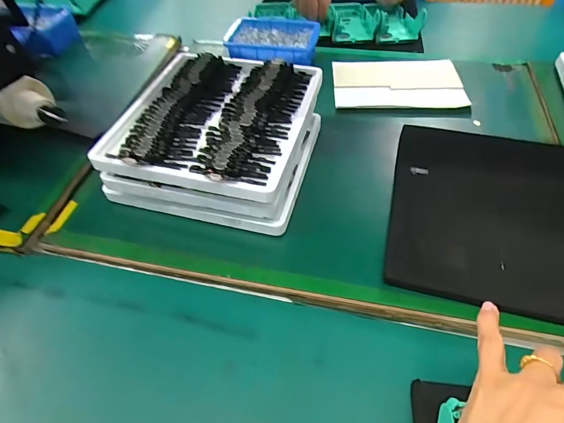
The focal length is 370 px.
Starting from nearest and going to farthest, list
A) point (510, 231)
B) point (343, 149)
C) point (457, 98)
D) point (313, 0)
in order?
point (510, 231), point (343, 149), point (457, 98), point (313, 0)

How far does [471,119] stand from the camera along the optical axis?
0.517 meters

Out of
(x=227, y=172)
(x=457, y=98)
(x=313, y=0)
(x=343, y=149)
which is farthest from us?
(x=313, y=0)

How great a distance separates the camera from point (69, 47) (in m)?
0.595

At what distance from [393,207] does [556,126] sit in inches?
11.35

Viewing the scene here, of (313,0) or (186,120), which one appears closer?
(186,120)

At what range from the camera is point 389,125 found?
0.525 metres

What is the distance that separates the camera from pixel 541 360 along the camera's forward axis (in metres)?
0.233

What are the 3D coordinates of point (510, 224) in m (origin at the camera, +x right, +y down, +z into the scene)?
(0.234, 0.013, 0.379)

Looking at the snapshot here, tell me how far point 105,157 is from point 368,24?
22.72 inches

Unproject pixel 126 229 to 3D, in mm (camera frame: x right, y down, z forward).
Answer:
(-170, 20, 404)

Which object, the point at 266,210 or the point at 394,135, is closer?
the point at 266,210

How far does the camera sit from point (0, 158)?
1.293ft

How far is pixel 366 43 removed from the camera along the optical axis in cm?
67.6

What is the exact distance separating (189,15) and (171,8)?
4.4 centimetres

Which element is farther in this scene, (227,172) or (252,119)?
(252,119)

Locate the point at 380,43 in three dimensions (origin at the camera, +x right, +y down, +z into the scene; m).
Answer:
(0.178, -0.304, 0.666)

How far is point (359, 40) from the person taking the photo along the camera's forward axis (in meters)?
0.673

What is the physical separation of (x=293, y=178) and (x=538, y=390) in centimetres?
28.1

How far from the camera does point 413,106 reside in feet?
1.808

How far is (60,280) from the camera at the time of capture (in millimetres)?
364

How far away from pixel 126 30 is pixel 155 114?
532 mm

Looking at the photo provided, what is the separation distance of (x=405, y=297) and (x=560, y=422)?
169mm
